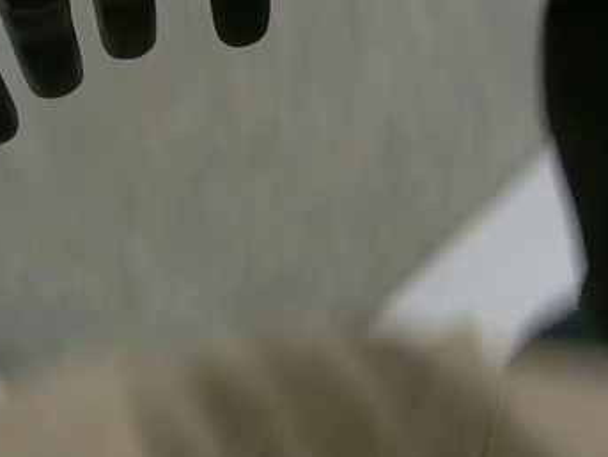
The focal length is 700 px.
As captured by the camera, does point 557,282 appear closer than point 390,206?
Yes

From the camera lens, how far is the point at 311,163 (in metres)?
0.571

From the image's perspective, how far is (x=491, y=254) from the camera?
527mm

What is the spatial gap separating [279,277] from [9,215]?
0.709 feet

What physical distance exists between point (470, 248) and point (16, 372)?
0.371 m

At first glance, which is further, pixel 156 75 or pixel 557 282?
pixel 156 75

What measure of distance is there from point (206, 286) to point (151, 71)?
17.2 cm

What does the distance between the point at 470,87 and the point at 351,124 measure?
0.107 meters

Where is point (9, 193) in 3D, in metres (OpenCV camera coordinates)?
(-0.223, -0.026, 0.517)

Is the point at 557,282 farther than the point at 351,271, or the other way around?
the point at 351,271

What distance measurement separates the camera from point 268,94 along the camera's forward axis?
558 mm

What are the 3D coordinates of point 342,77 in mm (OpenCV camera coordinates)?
(30, -120, 572)

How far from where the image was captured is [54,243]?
20.74 inches

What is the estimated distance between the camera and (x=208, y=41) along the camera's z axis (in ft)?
1.784

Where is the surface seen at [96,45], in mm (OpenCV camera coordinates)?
(-155, -137, 522)

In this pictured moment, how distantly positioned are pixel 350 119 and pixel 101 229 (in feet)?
0.712

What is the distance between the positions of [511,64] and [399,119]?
0.108 m

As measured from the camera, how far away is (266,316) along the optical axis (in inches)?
22.52

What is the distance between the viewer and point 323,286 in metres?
0.582

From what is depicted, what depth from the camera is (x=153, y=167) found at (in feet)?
1.775

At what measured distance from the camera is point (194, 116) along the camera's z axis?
1.790 feet
